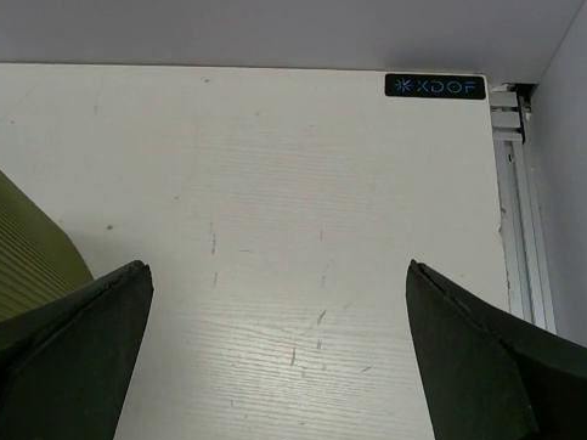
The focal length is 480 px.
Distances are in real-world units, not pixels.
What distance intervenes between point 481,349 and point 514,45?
0.501 metres

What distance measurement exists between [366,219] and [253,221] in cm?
11.2

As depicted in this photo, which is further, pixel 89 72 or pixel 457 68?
pixel 89 72

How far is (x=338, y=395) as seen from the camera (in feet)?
1.310

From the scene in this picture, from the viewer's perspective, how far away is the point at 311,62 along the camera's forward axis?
550mm

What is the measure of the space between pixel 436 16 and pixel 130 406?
470mm

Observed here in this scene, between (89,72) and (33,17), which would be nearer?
(33,17)

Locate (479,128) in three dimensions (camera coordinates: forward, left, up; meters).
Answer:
(0.507, -0.200, 0.099)

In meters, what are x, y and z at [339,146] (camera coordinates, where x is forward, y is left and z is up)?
(0.510, -0.049, 0.079)

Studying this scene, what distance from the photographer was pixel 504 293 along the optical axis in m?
0.427

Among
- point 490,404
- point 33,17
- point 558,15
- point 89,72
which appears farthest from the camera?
point 89,72

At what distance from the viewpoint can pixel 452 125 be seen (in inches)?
20.12

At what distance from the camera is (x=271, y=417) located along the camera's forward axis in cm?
39.6

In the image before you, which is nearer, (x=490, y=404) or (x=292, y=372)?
(x=490, y=404)

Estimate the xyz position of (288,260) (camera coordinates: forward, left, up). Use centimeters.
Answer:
(45.7, 0.5, -3.9)

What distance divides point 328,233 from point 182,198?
6.17 inches

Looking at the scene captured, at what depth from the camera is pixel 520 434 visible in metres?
0.073

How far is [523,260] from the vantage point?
46.2cm

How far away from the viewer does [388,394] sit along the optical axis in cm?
39.6

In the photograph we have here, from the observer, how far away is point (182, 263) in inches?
18.30

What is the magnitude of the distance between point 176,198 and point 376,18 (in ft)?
0.913

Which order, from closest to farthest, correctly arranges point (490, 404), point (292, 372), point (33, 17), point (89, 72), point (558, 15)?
point (490, 404) < point (292, 372) < point (558, 15) < point (33, 17) < point (89, 72)

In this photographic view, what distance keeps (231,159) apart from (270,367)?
8.73 inches
